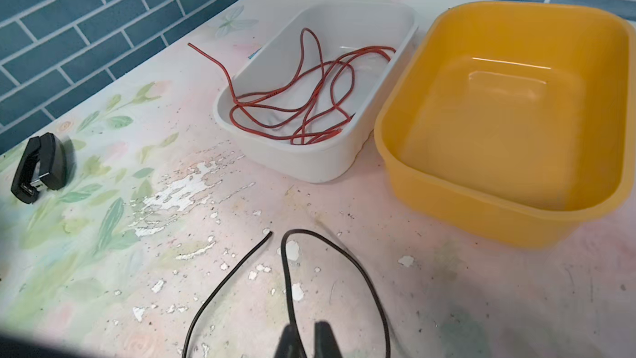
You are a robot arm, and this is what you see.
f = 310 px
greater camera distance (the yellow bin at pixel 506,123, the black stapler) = the black stapler
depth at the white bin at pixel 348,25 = 42.7 centimeters
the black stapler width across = 6.8 centimeters
